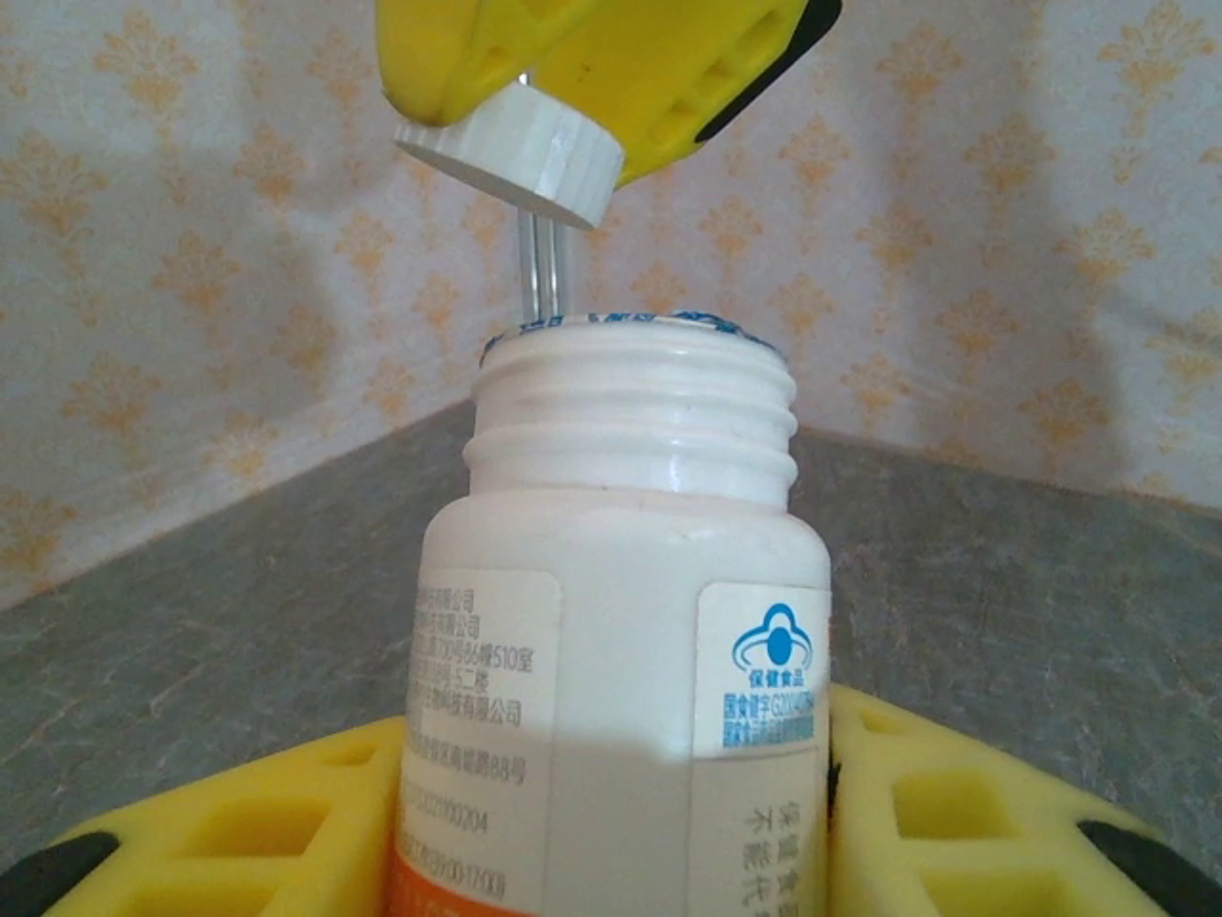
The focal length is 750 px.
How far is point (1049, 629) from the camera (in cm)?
39.2
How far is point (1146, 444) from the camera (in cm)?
55.4
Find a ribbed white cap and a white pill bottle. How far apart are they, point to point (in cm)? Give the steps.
Ribbed white cap: pixel (524, 148), depth: about 12.2 cm
White pill bottle: pixel (617, 746), depth: about 5.9 cm
Gap across the image: about 7.5 cm
Depth gap = 12.2 - 5.9 = 6.3 cm
Total distance = sqrt(gap across the image^2 + depth gap^2) = sqrt(7.5^2 + 6.3^2) = 9.8 cm
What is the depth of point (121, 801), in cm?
30.4
